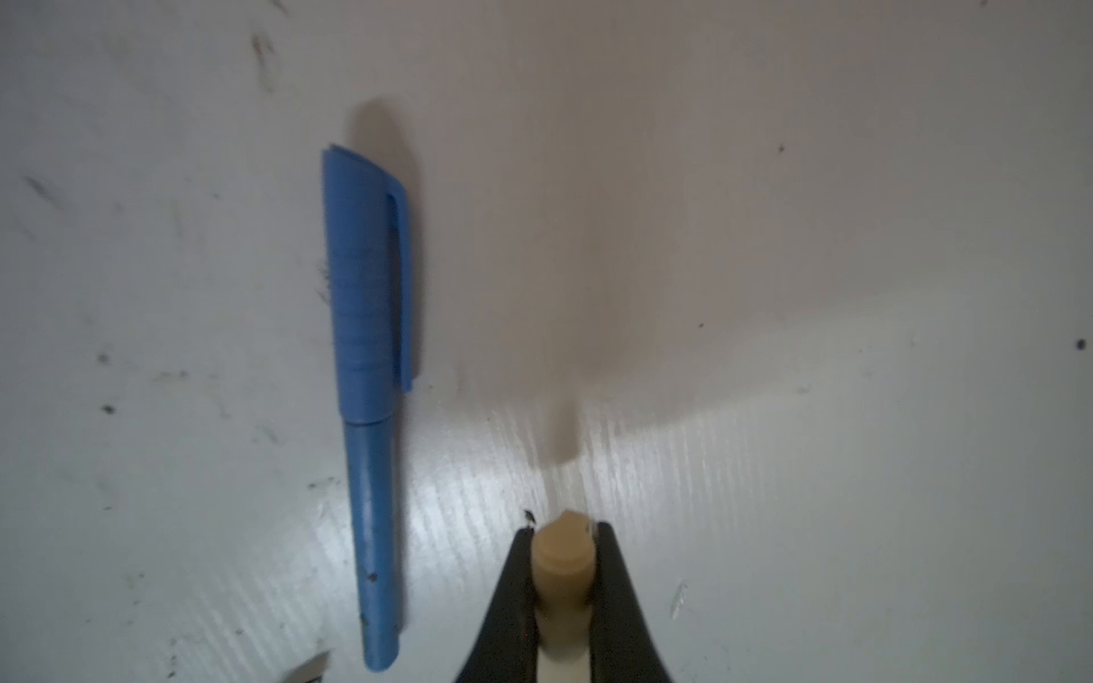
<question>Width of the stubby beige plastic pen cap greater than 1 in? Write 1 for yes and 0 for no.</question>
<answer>0</answer>
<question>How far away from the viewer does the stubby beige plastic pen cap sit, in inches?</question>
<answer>Roughly 3.0 in.</answer>
